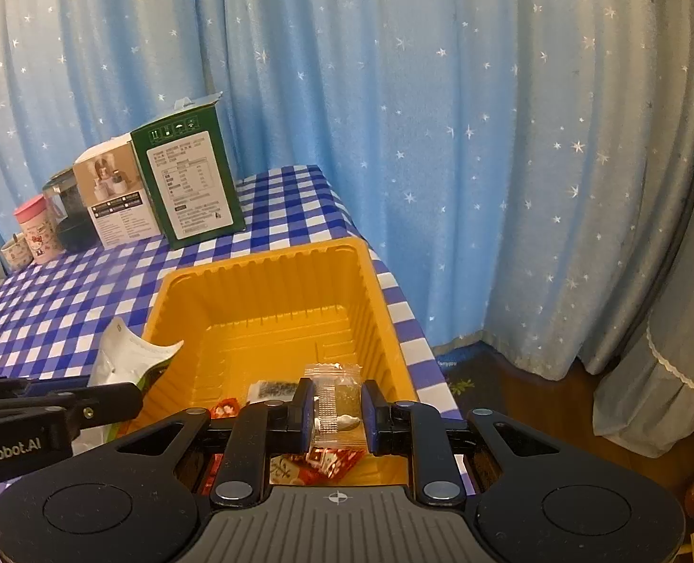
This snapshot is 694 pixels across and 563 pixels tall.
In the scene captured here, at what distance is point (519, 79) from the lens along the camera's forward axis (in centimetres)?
63.4

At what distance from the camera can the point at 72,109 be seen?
25.37 inches

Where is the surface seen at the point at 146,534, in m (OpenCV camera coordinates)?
(-0.031, 0.039, 0.038)

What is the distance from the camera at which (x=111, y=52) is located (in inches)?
23.02

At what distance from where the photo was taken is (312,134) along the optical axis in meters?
0.756

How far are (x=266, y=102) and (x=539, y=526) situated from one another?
76.7 cm

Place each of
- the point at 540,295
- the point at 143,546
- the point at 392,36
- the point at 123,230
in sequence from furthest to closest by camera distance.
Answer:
the point at 540,295
the point at 392,36
the point at 123,230
the point at 143,546

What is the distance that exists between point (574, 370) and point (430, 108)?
3.394ft

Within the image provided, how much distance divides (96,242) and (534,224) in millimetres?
1017

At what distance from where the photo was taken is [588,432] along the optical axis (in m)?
0.900

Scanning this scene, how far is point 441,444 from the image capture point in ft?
0.231

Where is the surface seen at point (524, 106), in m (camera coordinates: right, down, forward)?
(0.402, -0.402, 0.662)

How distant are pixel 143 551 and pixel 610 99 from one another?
36.67 inches

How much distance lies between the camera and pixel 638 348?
2.540 feet

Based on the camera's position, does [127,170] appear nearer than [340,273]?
No

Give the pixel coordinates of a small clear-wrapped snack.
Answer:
[336,393]

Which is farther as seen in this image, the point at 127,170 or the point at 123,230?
the point at 123,230

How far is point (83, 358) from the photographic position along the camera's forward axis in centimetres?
34.3
